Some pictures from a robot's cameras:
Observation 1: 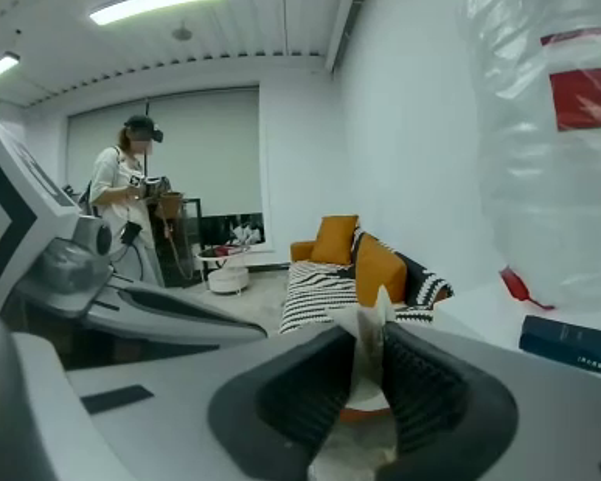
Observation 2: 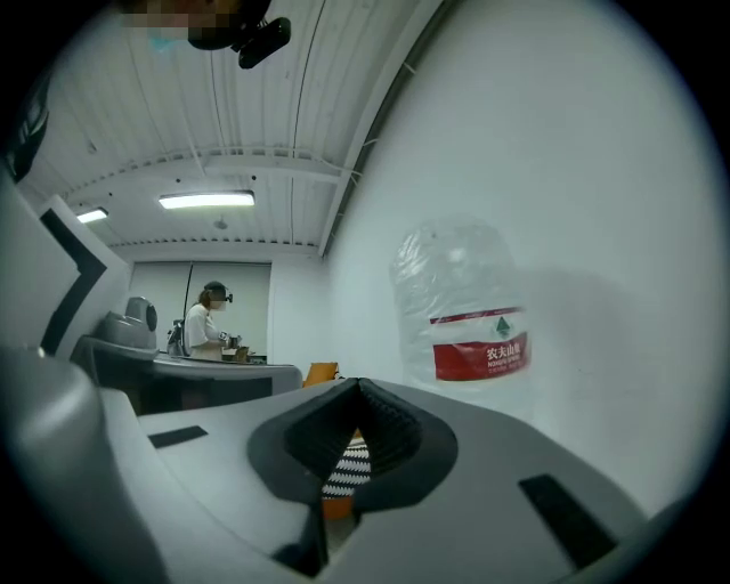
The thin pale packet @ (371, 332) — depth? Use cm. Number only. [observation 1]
10

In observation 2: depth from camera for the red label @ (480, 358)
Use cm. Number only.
21

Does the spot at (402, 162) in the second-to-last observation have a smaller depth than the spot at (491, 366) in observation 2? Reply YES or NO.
NO

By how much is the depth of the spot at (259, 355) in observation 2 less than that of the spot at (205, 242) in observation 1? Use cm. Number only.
66

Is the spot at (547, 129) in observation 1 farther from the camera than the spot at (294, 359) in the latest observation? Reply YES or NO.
NO

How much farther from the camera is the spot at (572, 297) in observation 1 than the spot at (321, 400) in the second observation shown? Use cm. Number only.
5

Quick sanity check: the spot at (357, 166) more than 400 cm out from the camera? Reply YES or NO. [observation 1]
NO

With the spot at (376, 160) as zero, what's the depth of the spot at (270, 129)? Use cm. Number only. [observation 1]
136

